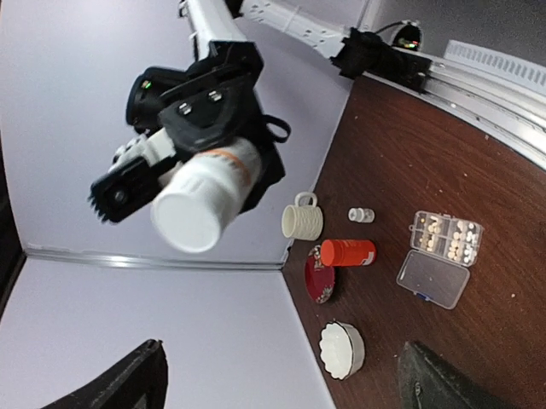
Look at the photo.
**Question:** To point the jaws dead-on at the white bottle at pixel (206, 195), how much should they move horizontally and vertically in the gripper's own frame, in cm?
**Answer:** Left: 2.8cm; up: 5.1cm.

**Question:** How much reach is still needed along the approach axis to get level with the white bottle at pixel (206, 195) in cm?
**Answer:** 3.1cm.

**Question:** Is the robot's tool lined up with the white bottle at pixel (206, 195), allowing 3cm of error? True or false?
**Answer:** False.

